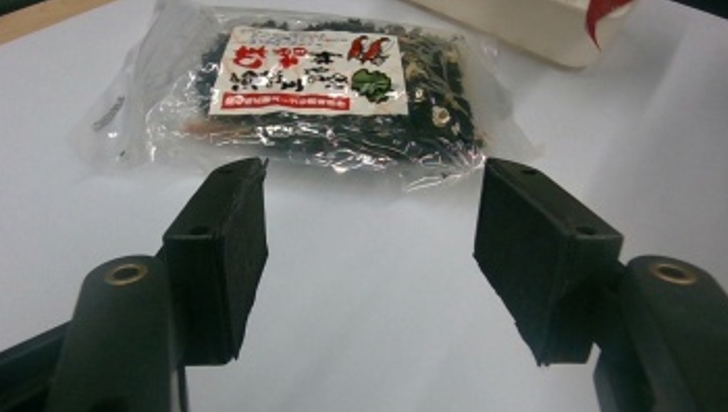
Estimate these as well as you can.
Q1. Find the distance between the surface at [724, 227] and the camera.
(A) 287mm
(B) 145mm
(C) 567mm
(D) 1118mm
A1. (A) 287mm

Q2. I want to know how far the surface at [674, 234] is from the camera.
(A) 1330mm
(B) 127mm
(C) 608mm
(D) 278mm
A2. (D) 278mm

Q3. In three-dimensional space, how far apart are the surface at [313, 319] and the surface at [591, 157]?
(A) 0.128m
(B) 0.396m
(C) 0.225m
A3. (C) 0.225m

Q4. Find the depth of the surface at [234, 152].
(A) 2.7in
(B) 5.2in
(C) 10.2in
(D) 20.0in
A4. (C) 10.2in

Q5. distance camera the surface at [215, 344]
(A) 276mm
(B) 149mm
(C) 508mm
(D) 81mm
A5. (D) 81mm

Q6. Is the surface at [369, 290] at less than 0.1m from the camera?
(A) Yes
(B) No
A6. (B) No

